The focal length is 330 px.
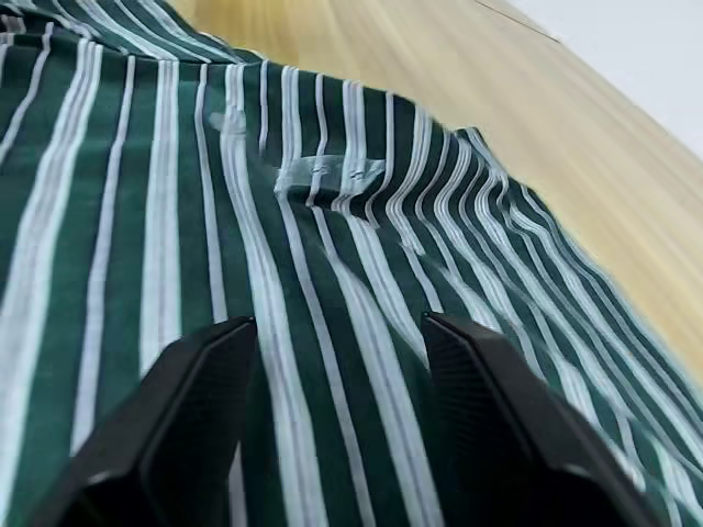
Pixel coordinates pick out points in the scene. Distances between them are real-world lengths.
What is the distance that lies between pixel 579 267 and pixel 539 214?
0.047 meters

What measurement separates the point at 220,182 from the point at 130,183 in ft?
0.108

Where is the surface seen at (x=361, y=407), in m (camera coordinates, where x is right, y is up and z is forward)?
(0.004, -0.039, 0.104)

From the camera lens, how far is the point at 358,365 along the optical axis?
4.39 inches

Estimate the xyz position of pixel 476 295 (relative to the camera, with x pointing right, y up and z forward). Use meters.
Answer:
(0.060, -0.006, 0.160)

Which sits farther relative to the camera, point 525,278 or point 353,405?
point 525,278

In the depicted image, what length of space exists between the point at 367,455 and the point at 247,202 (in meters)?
0.108

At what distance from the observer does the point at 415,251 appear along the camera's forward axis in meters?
0.166

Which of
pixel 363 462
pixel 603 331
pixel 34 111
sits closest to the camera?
pixel 363 462

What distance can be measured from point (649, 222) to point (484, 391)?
382 mm

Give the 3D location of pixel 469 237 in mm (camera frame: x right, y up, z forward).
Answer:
(73, 28, 205)

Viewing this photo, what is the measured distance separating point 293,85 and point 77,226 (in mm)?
126

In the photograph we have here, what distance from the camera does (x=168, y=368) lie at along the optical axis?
66mm

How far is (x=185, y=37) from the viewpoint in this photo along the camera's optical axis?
0.709 ft

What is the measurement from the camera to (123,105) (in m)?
0.156

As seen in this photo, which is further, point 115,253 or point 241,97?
point 241,97

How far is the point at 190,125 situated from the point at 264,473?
0.152m

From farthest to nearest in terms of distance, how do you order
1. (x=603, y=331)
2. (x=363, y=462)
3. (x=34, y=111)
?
(x=603, y=331) > (x=34, y=111) > (x=363, y=462)

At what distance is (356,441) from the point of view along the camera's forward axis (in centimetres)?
9.8

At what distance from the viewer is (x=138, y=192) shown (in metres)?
0.129

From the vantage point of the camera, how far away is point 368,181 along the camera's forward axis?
18.1 centimetres

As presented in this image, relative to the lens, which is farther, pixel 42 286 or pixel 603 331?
pixel 603 331

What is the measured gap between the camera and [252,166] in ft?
0.517
